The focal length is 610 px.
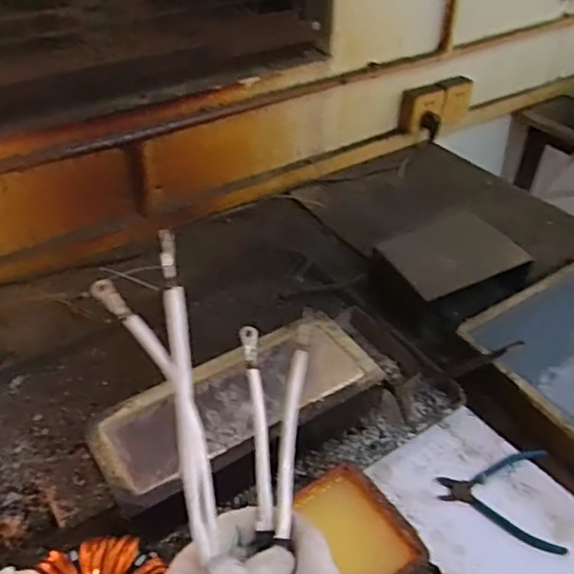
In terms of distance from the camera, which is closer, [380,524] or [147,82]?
[380,524]

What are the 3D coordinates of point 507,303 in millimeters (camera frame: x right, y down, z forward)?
(330, 25, 913)

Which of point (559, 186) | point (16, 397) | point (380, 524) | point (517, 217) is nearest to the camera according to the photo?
point (380, 524)

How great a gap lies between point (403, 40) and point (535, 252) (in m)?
0.508

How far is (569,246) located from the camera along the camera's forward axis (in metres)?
1.110

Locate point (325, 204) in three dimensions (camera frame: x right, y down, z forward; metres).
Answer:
(0.078, -0.168, 1.234)

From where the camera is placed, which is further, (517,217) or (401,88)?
(401,88)

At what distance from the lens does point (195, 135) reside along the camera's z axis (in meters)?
1.091

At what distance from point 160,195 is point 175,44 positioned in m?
0.269

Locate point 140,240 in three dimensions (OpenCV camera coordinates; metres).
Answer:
(-0.267, -0.084, 1.115)

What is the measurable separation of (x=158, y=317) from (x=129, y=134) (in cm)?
30.8

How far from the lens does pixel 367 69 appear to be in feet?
4.040

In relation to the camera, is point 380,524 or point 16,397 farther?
point 16,397

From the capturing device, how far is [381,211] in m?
1.216

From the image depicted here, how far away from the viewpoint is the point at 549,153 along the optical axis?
1660 millimetres

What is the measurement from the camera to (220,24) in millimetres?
1015

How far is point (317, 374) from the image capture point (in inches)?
29.98

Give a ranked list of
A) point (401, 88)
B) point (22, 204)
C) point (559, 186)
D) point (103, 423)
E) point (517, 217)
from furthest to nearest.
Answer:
1. point (559, 186)
2. point (401, 88)
3. point (517, 217)
4. point (22, 204)
5. point (103, 423)

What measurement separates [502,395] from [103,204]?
736 mm

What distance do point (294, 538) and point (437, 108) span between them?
3.759 feet

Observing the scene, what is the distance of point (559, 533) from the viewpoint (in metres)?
0.689

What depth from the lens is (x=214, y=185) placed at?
3.892 ft

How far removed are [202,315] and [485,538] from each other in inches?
19.04
